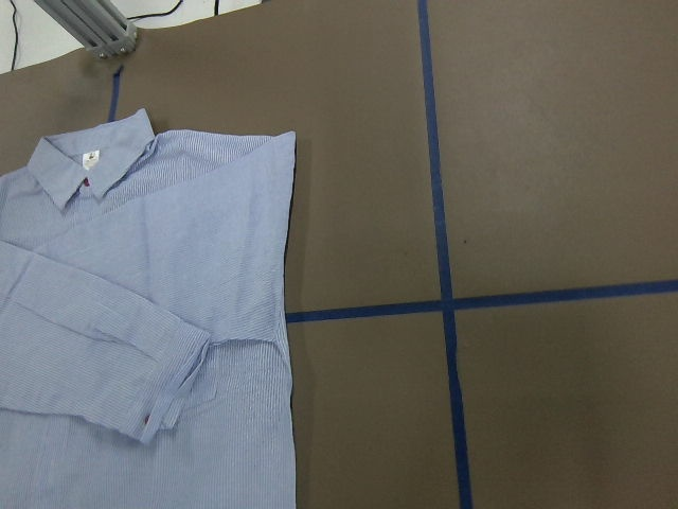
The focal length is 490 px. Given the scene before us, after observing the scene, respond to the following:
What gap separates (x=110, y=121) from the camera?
0.62 meters

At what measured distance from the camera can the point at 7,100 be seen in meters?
0.69

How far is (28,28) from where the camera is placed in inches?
35.93

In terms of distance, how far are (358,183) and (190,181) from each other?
198 millimetres

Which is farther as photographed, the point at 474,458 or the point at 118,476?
the point at 118,476

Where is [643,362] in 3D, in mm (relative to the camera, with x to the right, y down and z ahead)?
(232, 84, 374)

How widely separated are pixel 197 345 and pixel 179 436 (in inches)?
3.38

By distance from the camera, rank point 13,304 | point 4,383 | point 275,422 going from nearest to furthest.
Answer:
point 275,422
point 4,383
point 13,304

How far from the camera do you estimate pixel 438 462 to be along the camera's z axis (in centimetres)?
39.4

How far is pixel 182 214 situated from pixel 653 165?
459mm

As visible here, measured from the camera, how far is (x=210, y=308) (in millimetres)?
493

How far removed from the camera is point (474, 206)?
0.45 meters

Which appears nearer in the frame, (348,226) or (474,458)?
(474,458)

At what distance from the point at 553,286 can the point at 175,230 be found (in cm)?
38.5

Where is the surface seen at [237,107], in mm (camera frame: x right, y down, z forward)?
(-119, -168, 568)

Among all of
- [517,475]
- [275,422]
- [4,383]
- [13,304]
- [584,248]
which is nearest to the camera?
[517,475]

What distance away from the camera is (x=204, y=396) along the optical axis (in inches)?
18.47

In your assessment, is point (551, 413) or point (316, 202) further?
point (316, 202)

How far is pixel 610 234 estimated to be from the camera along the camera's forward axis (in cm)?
40.8

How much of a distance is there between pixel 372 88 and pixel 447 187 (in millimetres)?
144

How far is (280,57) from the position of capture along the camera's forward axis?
0.57 m

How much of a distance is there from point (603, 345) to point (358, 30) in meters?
0.41

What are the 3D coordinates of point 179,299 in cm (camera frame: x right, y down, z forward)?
(-16.7, 4.8, 50.9)
